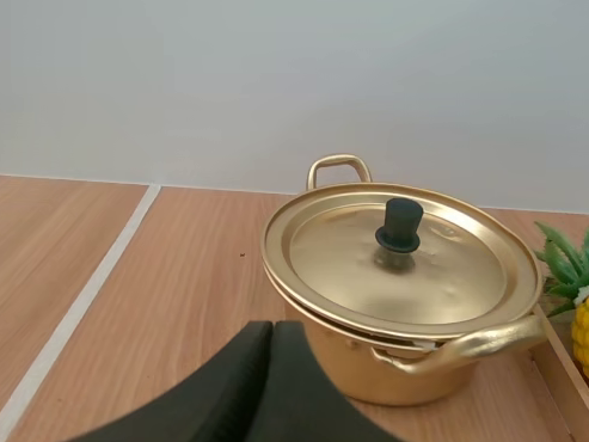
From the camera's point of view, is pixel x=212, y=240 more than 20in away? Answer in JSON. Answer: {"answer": false}
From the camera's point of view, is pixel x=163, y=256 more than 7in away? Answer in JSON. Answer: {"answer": true}
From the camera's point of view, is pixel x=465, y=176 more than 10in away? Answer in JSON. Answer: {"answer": true}
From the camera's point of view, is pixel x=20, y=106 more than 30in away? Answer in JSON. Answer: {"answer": false}
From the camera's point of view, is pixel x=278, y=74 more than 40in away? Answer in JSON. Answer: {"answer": false}
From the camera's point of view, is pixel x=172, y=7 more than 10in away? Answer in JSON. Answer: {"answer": true}
